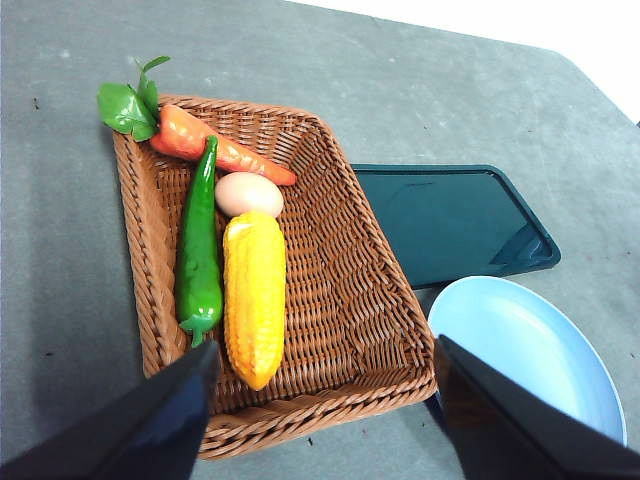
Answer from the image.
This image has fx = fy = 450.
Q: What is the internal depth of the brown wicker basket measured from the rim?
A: 0.057 m
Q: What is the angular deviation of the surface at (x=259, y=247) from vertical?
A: 82 degrees
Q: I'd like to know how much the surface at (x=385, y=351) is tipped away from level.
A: 63 degrees
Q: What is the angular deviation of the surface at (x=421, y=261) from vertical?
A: 89 degrees
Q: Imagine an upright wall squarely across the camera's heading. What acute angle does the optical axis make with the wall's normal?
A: 47 degrees
